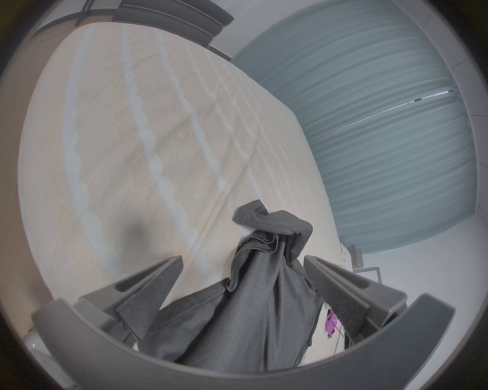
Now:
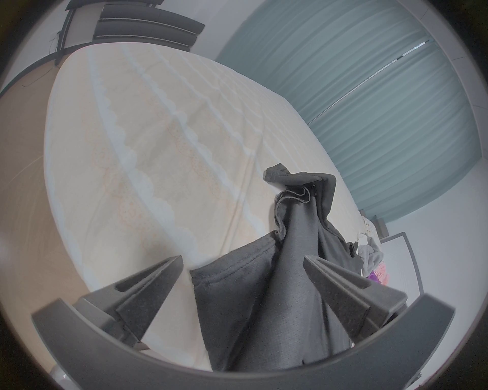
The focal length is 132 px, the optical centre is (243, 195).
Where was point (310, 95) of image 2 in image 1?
[319, 114]
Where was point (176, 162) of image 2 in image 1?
[130, 203]
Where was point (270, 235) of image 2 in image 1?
[221, 283]
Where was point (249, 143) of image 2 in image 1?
[227, 173]
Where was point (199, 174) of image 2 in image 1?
[153, 218]
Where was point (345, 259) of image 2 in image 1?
[307, 296]
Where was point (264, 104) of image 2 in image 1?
[265, 119]
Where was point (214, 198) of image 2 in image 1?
[165, 247]
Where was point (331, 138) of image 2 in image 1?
[329, 161]
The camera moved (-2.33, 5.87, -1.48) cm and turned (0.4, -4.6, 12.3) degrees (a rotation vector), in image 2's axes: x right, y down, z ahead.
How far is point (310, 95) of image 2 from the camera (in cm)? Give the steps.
In image 1: (319, 114)
Lens distortion: too large to triangulate
Depth by eye ≈ 113.6 cm
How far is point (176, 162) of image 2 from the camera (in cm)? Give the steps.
In image 1: (130, 203)
Lens distortion: too large to triangulate
Depth by eye ≈ 11.4 cm
